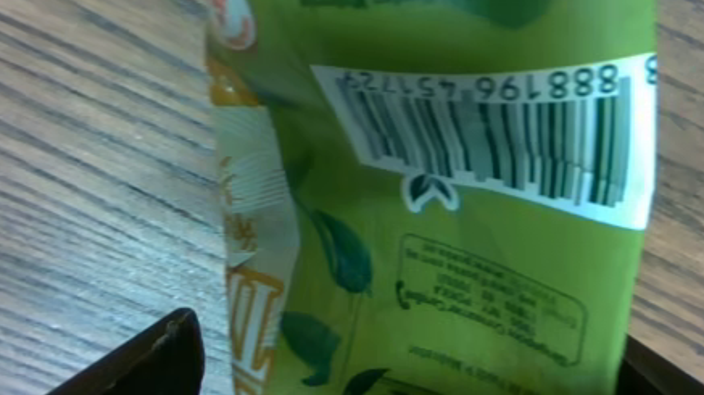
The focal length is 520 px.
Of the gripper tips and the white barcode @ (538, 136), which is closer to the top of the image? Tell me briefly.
The white barcode @ (538, 136) is closer to the top edge than the gripper tips.

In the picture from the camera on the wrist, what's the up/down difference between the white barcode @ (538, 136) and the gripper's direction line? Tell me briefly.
A correction of 4.5 centimeters up.

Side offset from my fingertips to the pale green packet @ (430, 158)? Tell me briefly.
For the pale green packet @ (430, 158): 0.7 centimeters to the right.

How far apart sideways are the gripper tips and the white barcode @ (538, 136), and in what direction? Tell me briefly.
About 2.0 centimeters to the right, I think.

